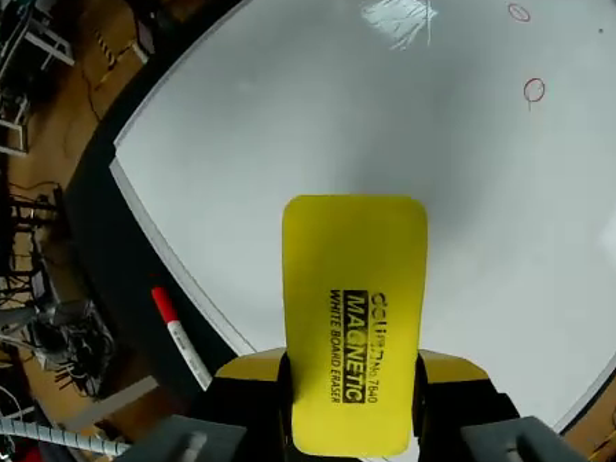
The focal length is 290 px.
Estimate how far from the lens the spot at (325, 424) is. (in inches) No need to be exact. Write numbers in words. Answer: Four inches
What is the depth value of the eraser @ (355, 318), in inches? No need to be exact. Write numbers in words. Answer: Four inches
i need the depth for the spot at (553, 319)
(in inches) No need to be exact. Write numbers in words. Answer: Seven inches
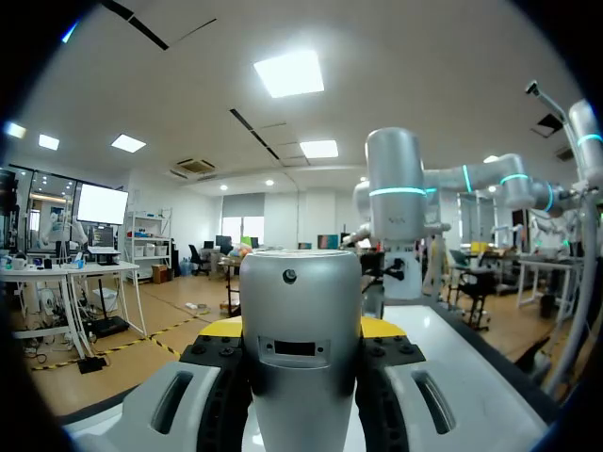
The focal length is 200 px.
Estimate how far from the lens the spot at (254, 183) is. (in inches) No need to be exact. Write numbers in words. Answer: One hundred ninety-one inches
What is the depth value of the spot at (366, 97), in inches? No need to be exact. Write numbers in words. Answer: Seventy-three inches
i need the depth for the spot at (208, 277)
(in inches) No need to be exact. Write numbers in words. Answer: One hundred eighty-five inches
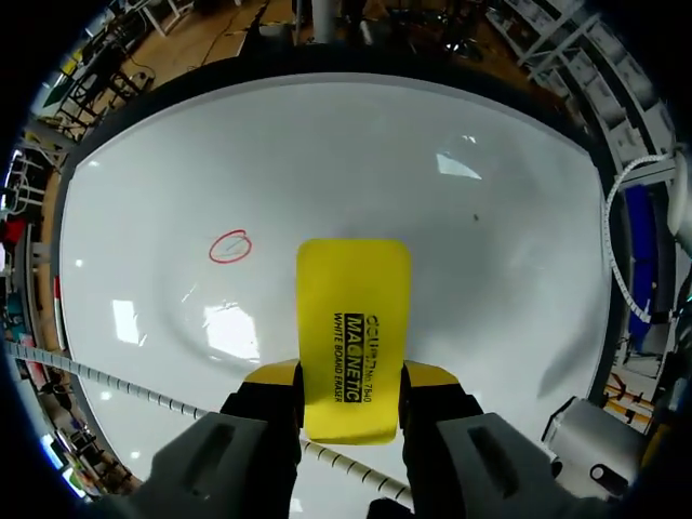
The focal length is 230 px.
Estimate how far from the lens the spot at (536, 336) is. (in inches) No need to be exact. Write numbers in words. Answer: Six inches
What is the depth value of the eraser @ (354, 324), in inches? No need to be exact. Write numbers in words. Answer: Four inches
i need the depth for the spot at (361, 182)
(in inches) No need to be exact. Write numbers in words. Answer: Six inches
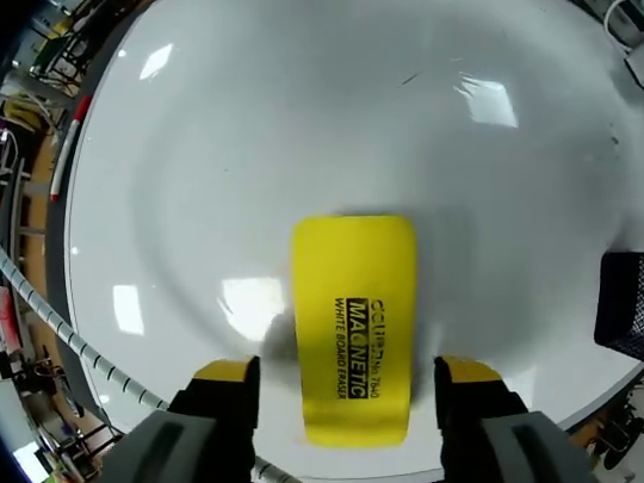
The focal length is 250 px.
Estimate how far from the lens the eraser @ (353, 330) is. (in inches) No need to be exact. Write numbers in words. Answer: Four inches
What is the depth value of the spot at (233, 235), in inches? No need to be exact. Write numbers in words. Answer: Five inches
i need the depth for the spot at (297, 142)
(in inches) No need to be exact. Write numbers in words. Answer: Five inches
